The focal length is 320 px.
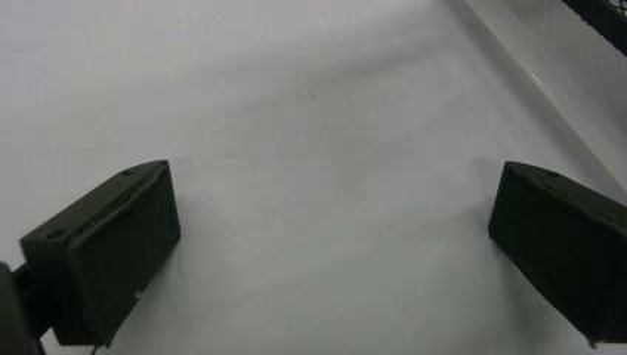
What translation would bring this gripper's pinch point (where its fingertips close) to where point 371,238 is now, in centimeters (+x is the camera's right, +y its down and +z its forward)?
(1.3, 2.2, 1.4)

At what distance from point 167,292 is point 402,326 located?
3.17 inches

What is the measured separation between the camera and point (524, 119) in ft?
0.463

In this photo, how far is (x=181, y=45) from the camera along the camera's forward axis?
0.158m

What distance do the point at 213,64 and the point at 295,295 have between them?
11.2cm

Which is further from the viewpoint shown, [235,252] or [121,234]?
[235,252]

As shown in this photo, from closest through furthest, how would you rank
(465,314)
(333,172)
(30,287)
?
(30,287)
(465,314)
(333,172)

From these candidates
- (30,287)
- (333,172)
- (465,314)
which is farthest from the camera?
(333,172)

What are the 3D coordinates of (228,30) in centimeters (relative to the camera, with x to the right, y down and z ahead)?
(-4.3, -7.4, 16.1)

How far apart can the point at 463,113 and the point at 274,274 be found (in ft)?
0.351

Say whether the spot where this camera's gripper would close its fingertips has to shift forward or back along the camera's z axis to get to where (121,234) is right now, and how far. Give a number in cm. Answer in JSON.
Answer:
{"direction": "back", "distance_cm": 3.8}

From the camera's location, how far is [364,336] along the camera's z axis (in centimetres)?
11.4

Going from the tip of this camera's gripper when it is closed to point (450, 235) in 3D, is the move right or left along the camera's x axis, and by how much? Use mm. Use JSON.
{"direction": "right", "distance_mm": 42}

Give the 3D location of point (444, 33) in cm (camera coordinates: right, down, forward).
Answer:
(6.5, -7.2, 15.9)

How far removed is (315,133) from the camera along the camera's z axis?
5.52 inches

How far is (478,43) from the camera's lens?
0.156 metres

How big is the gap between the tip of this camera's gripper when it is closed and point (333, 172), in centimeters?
2.3

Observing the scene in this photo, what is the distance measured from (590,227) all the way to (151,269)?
0.346 ft

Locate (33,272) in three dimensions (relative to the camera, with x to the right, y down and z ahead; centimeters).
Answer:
(-5.4, 1.8, 6.1)

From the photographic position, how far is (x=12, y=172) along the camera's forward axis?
11.9cm

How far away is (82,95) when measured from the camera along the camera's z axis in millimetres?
148

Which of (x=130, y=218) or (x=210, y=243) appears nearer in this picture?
(x=130, y=218)

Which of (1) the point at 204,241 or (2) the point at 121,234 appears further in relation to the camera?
(1) the point at 204,241

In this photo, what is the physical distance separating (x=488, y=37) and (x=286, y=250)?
14.0 centimetres

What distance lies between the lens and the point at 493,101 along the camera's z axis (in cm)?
14.4

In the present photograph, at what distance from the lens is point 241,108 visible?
14.5 cm
